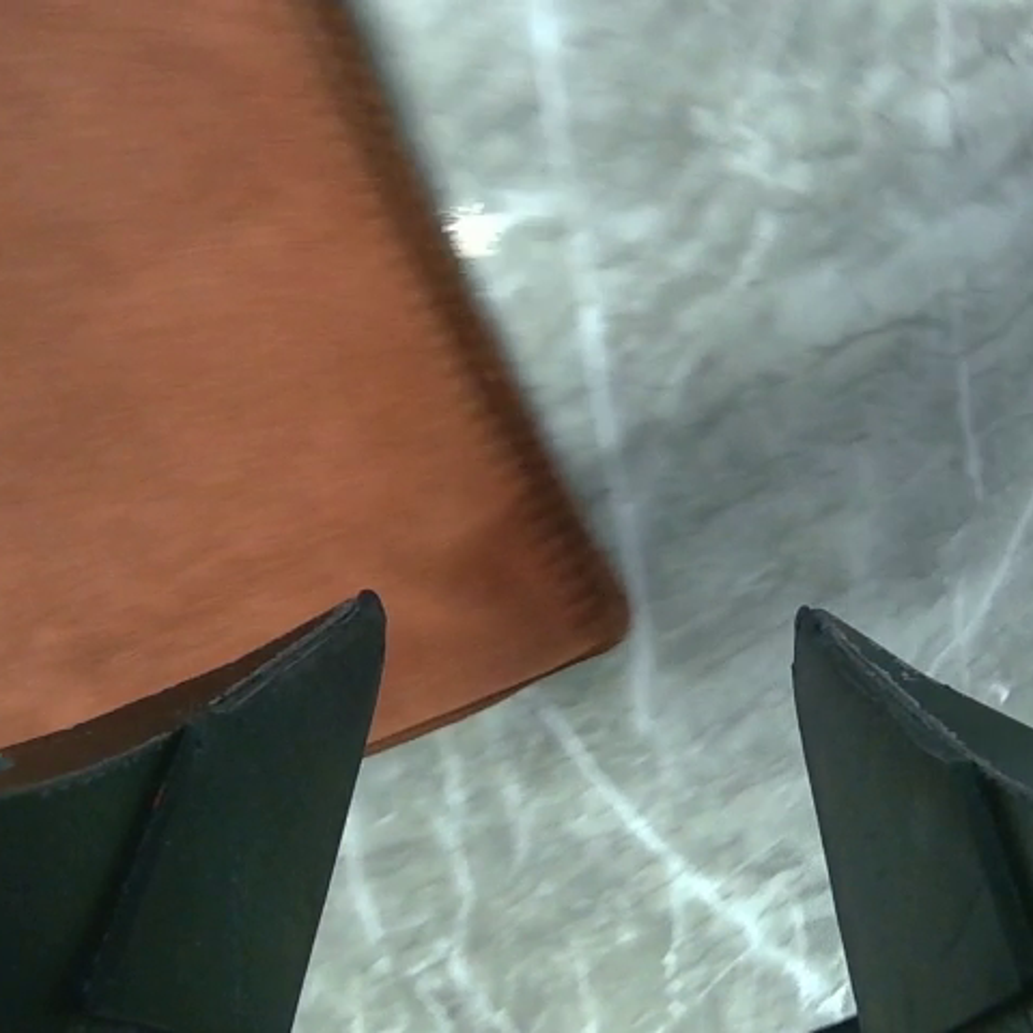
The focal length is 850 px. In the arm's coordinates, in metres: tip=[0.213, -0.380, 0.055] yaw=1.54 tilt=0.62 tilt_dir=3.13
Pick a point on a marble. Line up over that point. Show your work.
Marble: pixel (902, 306)
Going straight down, the gripper lands at: (598, 552)
Gap right in the image ≈ 0.062 m
Gap up in the image ≈ 0.054 m
Image right, in the arm's axes = (cos(yaw), sin(yaw)) = (cos(1.54), sin(1.54)) = (0.031, 1.000)
Image up, in the arm's axes = (-sin(yaw), cos(yaw)) = (-1.000, 0.031)
Move = gap right × image right + gap up × image up = 0.062 × (0.031, 1.000) + 0.054 × (-1.000, 0.031) = (-0.052, 0.064) m
Target = tip + move = (0.213, -0.380) + (-0.052, 0.064) = (0.161, -0.316) m
Length of the move = √((-0.052)² + 0.064²) = 0.082 m
Lined up before moving (within 0.02 m)? 0.082 ≥ 0.02, so no
